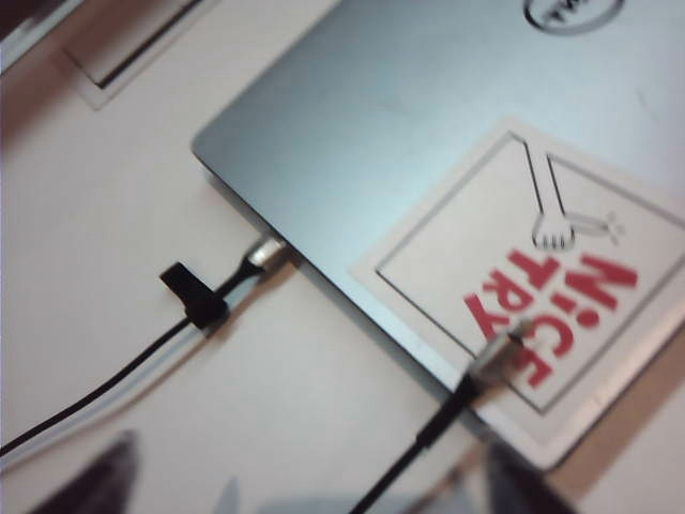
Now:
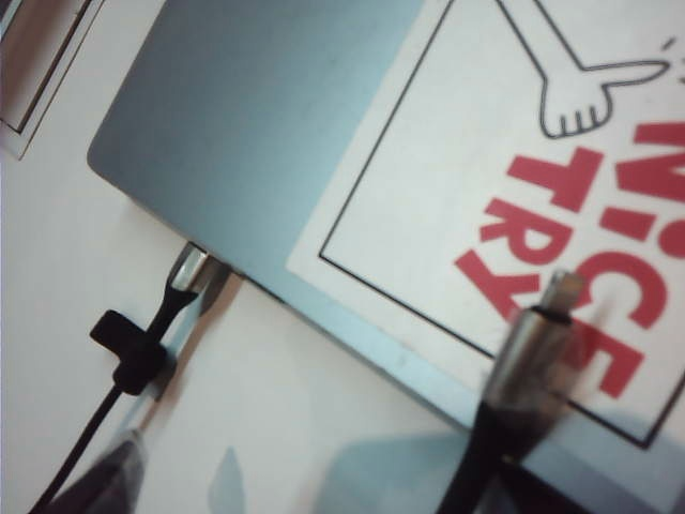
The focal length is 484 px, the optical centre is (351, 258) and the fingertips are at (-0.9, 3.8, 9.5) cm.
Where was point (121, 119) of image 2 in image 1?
[230, 126]
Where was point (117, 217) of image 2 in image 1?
[191, 192]
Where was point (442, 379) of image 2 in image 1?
[441, 361]
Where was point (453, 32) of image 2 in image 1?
[496, 166]
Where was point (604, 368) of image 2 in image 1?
[531, 372]
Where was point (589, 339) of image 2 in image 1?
[528, 356]
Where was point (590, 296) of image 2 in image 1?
[534, 334]
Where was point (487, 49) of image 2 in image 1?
[513, 183]
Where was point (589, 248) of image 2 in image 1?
[540, 310]
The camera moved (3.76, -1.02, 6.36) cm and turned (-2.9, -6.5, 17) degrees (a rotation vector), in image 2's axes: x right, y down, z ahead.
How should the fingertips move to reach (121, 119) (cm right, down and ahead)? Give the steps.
Same point in image 1: (230, 126)
Lens distortion: small
With the camera's turn undone = (230, 126) rotated by (2.9, 6.5, -17) degrees = (249, 136)
Parallax in x = 249 - 121 = 128 px
Pixels from centre = 249 - 351 = -102 px
Depth = (focal length · move right - pixels from centre · move ahead) / parallax = (484 · 3.76 - (-102) · 6.36) / 128 = (1819.84 - (-648.72)) / 128 = 2468.56 / 128 = 19.3 cm
Right of the camera = (x - centre x) · depth / focal length = (121 - 351) · 19.3 / 484 = -9.2 cm
Down from the camera = (y - centre y) · depth / focal length = (119 - 258) · 19.3 / 484 = -5.5 cm
From the fingertips = (right, down, depth) - fingertips = (-9.2, -5.5, 19.3) - (-0.9, 3.8, 9.5) = (-8.3, -9.3, 9.8) cm
Between the fingers? no
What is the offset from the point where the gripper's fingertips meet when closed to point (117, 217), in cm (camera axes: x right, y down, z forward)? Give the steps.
Same point in image 1: (191, 192)
Lens distortion: small
With the camera's turn undone = (191, 192) rotated by (2.9, 6.5, -17) degrees = (233, 210)
Parallax in x = 233 - 117 = 116 px
Pixels from centre = 233 - 351 = -118 px
Depth = (focal length · move right - pixels from centre · move ahead) / parallax = (484 · 3.76 - (-118) · 6.36) / 116 = (1819.84 - (-750.48)) / 116 = 2570.32 / 116 = 22.2 cm
Right of the camera = (x - centre x) · depth / focal length = (117 - 351) · 22.2 / 484 = -10.7 cm
Down from the camera = (y - centre y) · depth / focal length = (217 - 258) · 22.2 / 484 = -1.9 cm
From the fingertips = (right, down, depth) - fingertips = (-10.7, -1.9, 22.2) - (-0.9, 3.8, 9.5) = (-9.8, -5.7, 12.7) cm
Between the fingers? no
